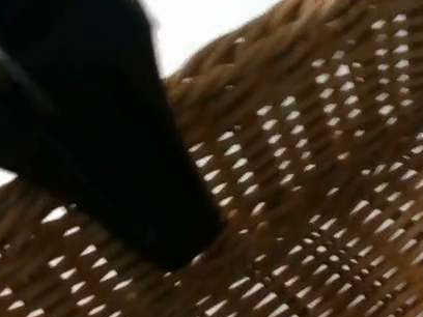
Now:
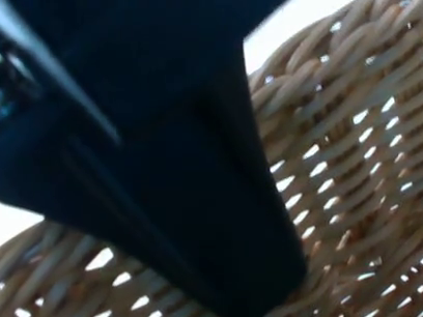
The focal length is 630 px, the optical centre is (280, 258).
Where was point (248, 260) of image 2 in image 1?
[172, 216]
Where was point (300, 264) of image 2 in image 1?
[216, 222]
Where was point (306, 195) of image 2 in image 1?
[222, 171]
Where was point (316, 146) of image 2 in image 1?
[229, 132]
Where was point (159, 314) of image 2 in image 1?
[103, 261]
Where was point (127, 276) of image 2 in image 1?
[76, 228]
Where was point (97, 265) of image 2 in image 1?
[52, 219]
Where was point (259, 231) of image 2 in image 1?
[180, 194]
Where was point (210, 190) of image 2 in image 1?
[140, 159]
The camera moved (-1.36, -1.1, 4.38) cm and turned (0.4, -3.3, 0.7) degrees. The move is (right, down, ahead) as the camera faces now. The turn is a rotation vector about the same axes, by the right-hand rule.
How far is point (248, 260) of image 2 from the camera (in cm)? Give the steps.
Same point in image 1: (172, 216)
Lens distortion: small
With the camera's turn undone = (172, 216) rotated by (-0.4, 3.3, -0.7) degrees = (209, 222)
Disparity in x = 209 − 248 = -39 px
Pixels from centre = 209 − 280 = -71 px
Depth = (focal length × move right − pixels from centre × move ahead) ÷ disparity = (630 × (-1.36) − (-71) × 4.38) ÷ (-39) = (-856.8 − (-310.98)) ÷ (-39) = -545.82 ÷ (-39) = 14.0 cm
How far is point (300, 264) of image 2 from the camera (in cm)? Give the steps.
Same point in image 1: (216, 222)
Lens distortion: small
With the camera's turn undone = (216, 222) rotated by (-0.4, 3.3, -0.7) degrees = (252, 227)
Disparity in x = 252 − 300 = -48 px
Pixels from centre = 252 − 280 = -28 px
Depth = (focal length × move right − pixels from centre × move ahead) ÷ disparity = (630 × (-1.36) − (-28) × 4.38) ÷ (-48) = (-856.8 − (-122.64)) ÷ (-48) = -734.16 ÷ (-48) = 15.3 cm
